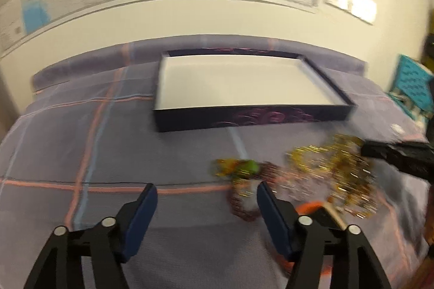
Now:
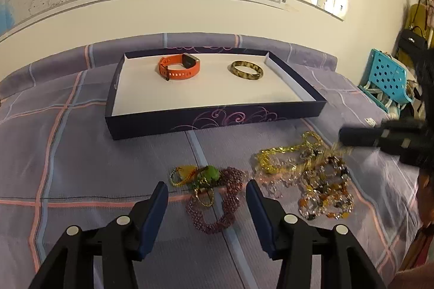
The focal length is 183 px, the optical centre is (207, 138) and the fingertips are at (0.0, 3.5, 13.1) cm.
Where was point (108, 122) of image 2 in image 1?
[155, 115]
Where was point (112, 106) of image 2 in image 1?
[158, 100]
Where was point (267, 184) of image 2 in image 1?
[300, 180]
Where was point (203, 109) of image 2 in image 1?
[243, 107]
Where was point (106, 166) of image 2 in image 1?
[152, 156]
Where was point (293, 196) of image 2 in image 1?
[322, 193]
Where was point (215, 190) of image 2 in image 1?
[254, 182]
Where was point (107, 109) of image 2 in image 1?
[154, 102]
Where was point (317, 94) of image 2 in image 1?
[348, 99]
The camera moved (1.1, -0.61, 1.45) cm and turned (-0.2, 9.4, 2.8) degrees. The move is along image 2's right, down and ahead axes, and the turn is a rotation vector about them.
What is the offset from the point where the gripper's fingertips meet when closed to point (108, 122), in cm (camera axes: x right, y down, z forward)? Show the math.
Same point in image 1: (155, 115)
Lens distortion: too large to triangulate
Depth ~ 15.9 cm
Right of the camera ~ -9.6 cm
Down from the camera ~ -1.6 cm
Offset = (right, down, depth) - fingertips = (-9.6, -1.6, 15.9) - (0.0, 3.5, 13.1) = (-9.6, -5.1, 2.8) cm
Between the fingers? no
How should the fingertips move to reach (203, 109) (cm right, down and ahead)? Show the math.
Same point in image 1: (243, 107)
Lens distortion: small
Corrected for the turn = (243, 107) rotated by (0.2, -9.4, -2.8) degrees = (211, 106)
Shift in x = 211 - 203 = 8 px, too small to triangulate
Depth ~ 18.1 cm
Right of the camera = (x - centre x) * depth / focal length = (203 - 207) * 18.1 / 183 = -0.4 cm
Down from the camera = (y - centre y) * depth / focal length = (109 - 138) * 18.1 / 183 = -2.9 cm
Offset = (right, down, depth) - fingertips = (-0.4, -2.9, 18.1) - (0.0, 3.5, 13.1) = (-0.4, -6.4, 5.0) cm
Between the fingers? no
